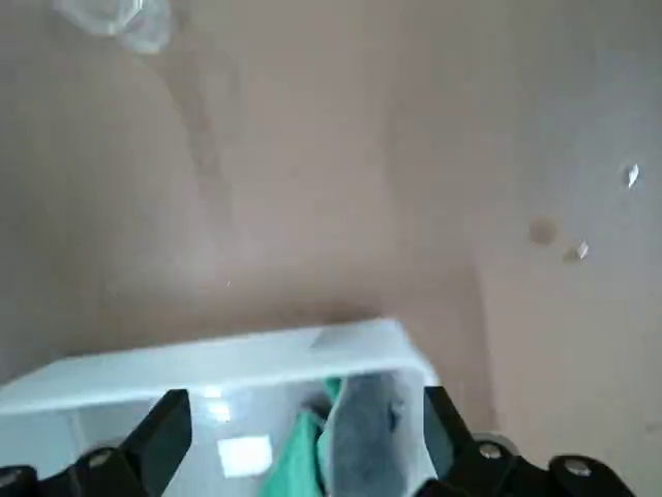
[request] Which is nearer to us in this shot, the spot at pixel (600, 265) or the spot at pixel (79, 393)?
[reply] The spot at pixel (79, 393)
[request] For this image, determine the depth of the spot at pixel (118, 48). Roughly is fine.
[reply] 29 cm
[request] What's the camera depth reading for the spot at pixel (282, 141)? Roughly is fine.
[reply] 30 cm
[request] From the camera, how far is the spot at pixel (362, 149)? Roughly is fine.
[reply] 30 cm
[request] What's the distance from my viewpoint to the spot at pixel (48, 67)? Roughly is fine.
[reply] 30 cm
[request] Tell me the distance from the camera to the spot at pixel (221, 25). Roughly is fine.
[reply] 29 cm
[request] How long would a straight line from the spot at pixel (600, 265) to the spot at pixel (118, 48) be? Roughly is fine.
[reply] 40 cm
